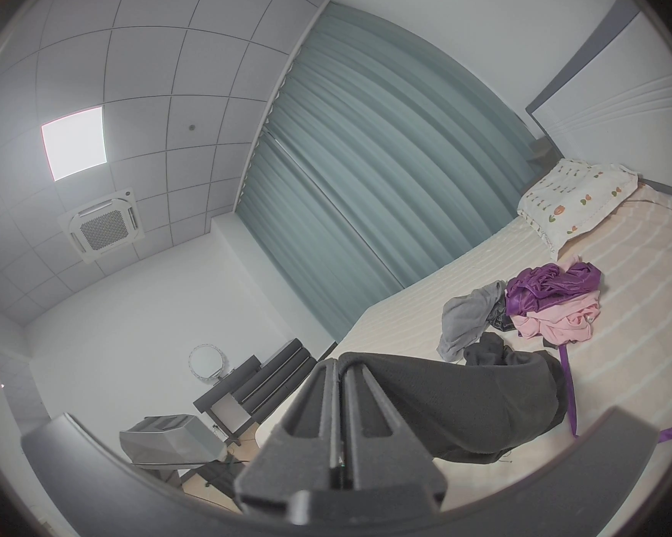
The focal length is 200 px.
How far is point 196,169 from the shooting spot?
1927 millimetres

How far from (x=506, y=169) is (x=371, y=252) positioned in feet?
4.611

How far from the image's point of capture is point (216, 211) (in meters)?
2.873

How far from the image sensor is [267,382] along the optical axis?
231.6 centimetres

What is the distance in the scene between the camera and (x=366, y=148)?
1.561 m

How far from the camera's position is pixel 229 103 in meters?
1.495

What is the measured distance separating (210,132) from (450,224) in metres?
2.584

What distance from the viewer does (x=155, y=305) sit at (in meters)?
2.230

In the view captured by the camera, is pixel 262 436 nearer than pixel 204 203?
Yes

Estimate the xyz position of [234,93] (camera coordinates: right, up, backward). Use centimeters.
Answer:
(-103.4, 176.1, -143.7)

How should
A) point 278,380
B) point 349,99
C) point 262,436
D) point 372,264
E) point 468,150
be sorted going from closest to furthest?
point 262,436, point 468,150, point 349,99, point 372,264, point 278,380

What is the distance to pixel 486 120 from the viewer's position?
3.161 ft

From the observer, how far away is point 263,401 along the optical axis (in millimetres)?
2186

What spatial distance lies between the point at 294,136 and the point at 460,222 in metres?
1.885

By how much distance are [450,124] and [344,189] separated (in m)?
1.107

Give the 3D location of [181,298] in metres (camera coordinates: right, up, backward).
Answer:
(-2.302, -0.468, -2.491)

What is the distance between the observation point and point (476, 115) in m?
0.985

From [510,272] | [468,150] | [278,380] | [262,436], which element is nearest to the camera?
[510,272]

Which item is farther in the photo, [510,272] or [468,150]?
[468,150]

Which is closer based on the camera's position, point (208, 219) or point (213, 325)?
point (213, 325)

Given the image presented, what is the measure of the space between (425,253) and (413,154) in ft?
2.830

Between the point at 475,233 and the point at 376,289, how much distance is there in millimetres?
1169

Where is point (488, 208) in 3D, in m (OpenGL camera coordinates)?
(1.163, 0.441, -1.240)
